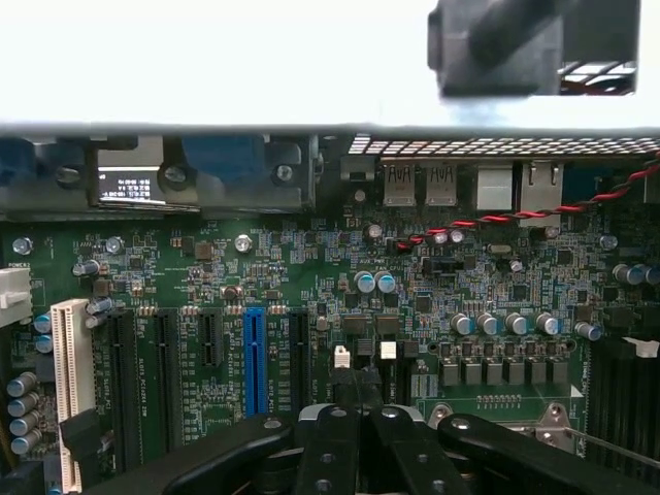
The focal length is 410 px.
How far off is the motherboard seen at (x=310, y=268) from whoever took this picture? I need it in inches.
7.4 inches
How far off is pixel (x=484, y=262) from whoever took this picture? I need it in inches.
7.5 inches
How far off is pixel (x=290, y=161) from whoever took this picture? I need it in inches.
3.0 inches
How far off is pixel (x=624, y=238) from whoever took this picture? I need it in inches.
7.5 inches
